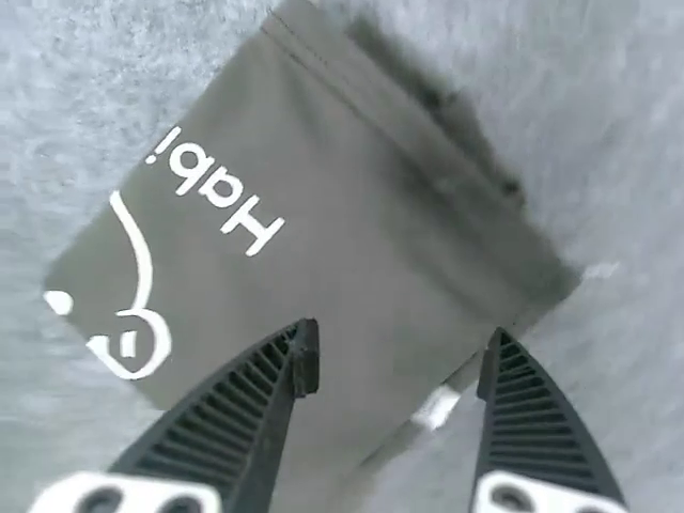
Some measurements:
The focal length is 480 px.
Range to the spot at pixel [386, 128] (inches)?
8.2 in
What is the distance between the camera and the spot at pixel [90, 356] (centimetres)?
21.4 cm
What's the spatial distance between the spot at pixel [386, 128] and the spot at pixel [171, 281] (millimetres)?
115 mm
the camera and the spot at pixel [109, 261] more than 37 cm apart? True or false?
false
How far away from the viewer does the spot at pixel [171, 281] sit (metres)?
0.212 m
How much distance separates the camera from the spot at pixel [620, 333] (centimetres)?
21.3 cm
